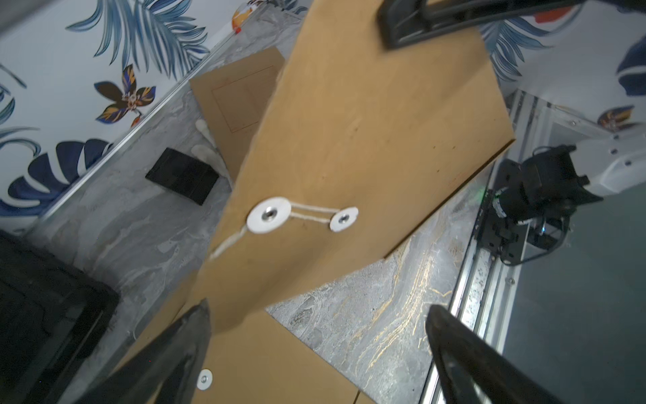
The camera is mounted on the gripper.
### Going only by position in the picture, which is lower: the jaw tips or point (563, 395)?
point (563, 395)

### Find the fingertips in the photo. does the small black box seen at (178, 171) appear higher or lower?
higher

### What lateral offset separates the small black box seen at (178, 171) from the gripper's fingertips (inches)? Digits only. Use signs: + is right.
-10.3

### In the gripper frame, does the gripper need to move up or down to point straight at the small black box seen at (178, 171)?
down

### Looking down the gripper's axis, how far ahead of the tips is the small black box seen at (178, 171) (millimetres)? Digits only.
333

